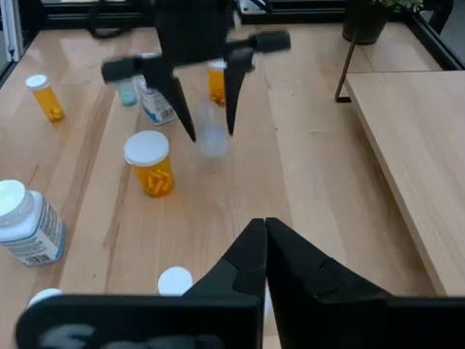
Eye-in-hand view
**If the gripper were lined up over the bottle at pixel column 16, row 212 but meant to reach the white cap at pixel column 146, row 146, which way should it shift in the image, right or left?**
right

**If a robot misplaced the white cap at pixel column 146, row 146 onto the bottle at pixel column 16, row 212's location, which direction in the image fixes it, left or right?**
right

